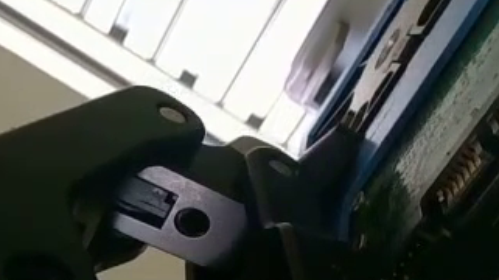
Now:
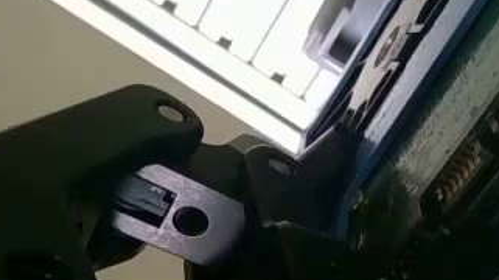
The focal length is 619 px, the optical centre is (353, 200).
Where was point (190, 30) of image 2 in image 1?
[144, 64]
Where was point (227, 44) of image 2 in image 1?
[192, 80]
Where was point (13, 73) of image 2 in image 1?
out of view
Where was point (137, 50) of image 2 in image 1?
[81, 90]
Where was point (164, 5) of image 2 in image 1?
[112, 35]
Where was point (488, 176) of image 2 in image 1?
moved
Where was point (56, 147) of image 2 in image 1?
on the gripper
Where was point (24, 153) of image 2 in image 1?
on the gripper
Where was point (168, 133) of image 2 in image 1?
on the gripper
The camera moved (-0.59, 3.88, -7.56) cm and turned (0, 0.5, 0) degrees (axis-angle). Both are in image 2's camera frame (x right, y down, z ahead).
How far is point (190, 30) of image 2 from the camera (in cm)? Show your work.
Same point in image 1: (144, 64)
Lens distortion: small
With the camera's turn undone = (144, 64) rotated by (0, -0.5, 0) degrees = (138, 64)
Parallax in x = 138 - 190 = -52 px
Pixels from centre = 138 - 353 = -215 px
Depth = (focal length * move right - pixels from centre * move ahead) / parallax = (619 * (-0.59) - (-215) * (-7.56)) / (-52) = (-365.21 - 1625.4) / (-52) = -1990.61 / (-52) = 38.3 cm
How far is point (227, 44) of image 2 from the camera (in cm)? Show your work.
Same point in image 1: (192, 80)
Lens distortion: small
With the camera's turn undone = (192, 80) rotated by (0, -0.5, 0) degrees = (186, 80)
Parallax in x = 186 - 227 = -41 px
Pixels from centre = 186 - 353 = -167 px
Depth = (focal length * move right - pixels from centre * move ahead) / parallax = (619 * (-0.59) - (-167) * (-7.56)) / (-41) = (-365.21 - 1262.52) / (-41) = -1627.73 / (-41) = 39.7 cm
